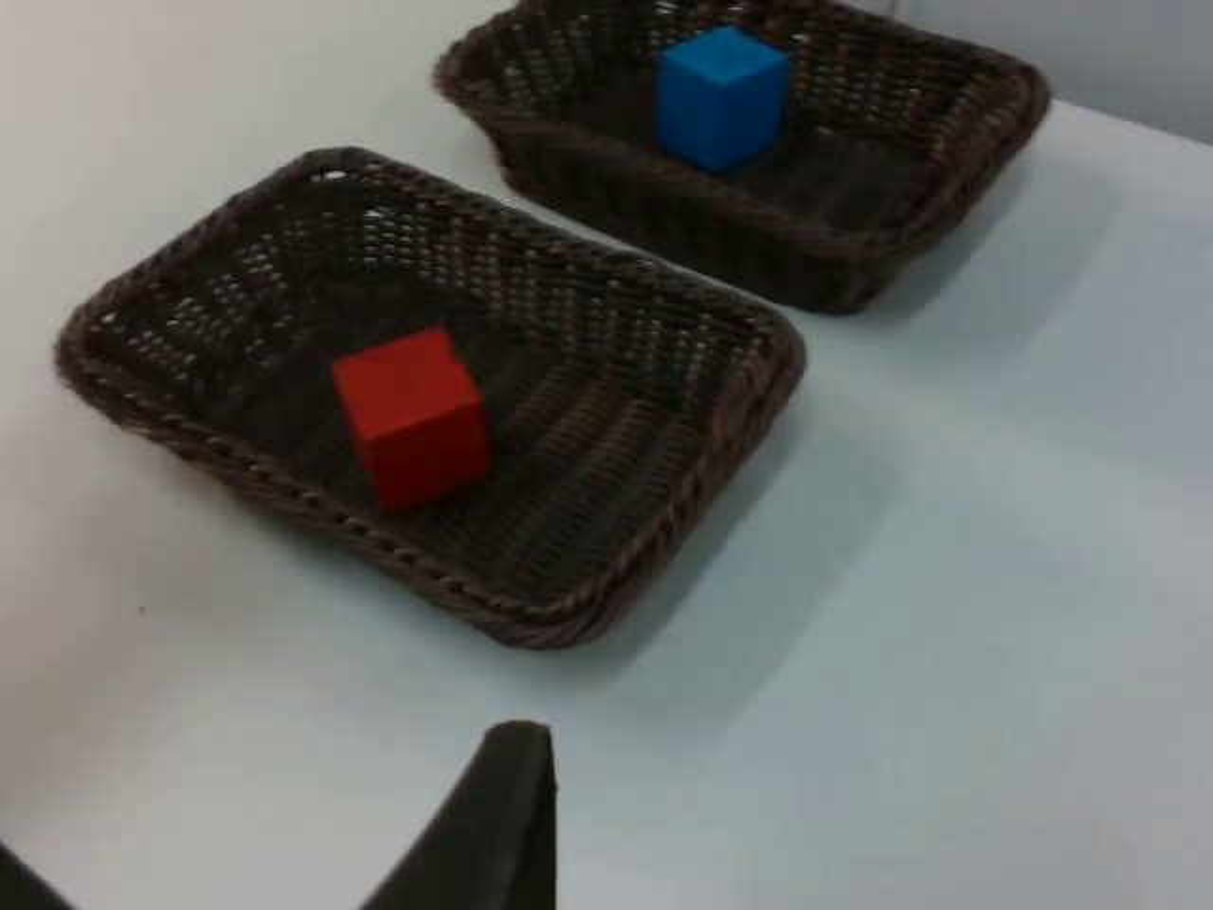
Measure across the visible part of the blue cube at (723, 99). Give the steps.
True size ≈ 6.9 cm
Opposite edges: (658, 99), (785, 99)
Apparent size = 785 - 658 = 127 px
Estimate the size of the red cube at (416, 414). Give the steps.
True size ≈ 6.8 cm
Opposite edges: (392, 341), (443, 494)
Apparent size = √((443 - 392)² + (494 - 341)²) = 161 px
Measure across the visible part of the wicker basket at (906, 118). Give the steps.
True size ≈ 28.9 cm
Opposite edges: (457, 44), (973, 203)
Apparent size = √((973 - 457)² + (203 - 44)²) = 540 px
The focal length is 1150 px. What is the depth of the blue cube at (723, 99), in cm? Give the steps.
Distance = focal length · true size / apparent size = 1150 · 6.9 / 127 = 62.5 cm
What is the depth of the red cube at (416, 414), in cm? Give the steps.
Distance = focal length · true size / apparent size = 1150 · 6.8 / 161 = 48.6 cm
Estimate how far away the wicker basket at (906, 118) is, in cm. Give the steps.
Distance = focal length · true size / apparent size = 1150 · 28.9 / 540 = 61.5 cm
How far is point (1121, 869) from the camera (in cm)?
39.5
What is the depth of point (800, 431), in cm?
53.6
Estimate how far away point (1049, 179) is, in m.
0.66
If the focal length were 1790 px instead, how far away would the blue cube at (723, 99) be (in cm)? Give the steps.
Distance = focal length · true size / apparent size = 1790 · 6.9 / 127 = 97.3 cm
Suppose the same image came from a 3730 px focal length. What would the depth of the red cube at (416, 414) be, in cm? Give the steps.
Distance = focal length · true size / apparent size = 3730 · 6.8 / 161 = 157.5 cm
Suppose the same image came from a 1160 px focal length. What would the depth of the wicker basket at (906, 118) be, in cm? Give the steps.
Distance = focal length · true size / apparent size = 1160 · 28.9 / 540 = 62.1 cm
